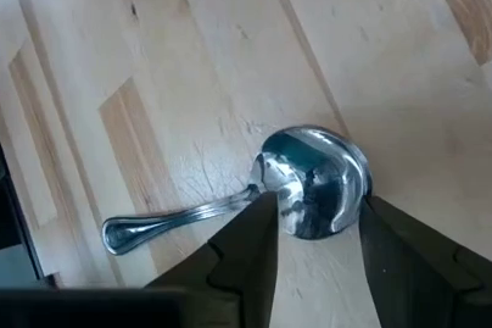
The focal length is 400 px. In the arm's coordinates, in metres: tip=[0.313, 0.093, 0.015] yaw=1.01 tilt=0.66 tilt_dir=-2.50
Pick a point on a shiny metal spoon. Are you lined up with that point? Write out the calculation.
Shiny metal spoon: at (309, 167)
Spot straight below the gripper: (350, 196)
Error right in the picture ≈ -0.013 m
Error up in the picture ≈ 0.008 m
Picture right, in the arm's axes = (cos(yaw), sin(yaw)) = (cos(1.01), sin(1.01)) = (0.532, 0.847)
Picture up, in the arm's axes = (-sin(yaw), cos(yaw)) = (-0.847, 0.532)
Move = error right × picture right + error up × picture up = -0.013 × (0.532, 0.847) + 0.008 × (-0.847, 0.532) = (-0.014, -0.007) m
Target = tip + move = (0.313, 0.093) + (-0.014, -0.007) = (0.299, 0.086) m
Length of the move = √((-0.014)² + (-0.007)²) = 0.016 m
Lined up (within 0.02 m)? 0.016 < 0.02, so yes
